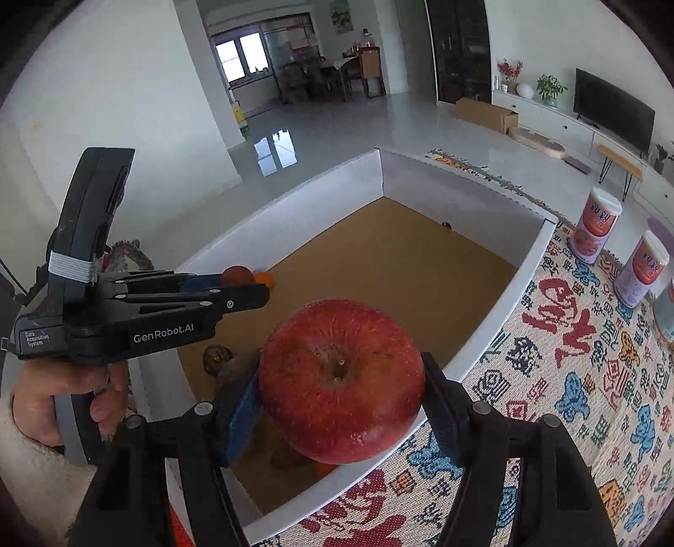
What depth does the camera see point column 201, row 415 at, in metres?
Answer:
0.067 metres
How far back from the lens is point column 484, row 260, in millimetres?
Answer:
326 millimetres
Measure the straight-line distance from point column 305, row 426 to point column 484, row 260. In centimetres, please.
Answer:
33.8 centimetres
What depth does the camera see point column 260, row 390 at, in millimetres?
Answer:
93 millimetres
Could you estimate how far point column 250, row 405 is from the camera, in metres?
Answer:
0.085 metres
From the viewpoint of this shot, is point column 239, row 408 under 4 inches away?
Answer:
yes
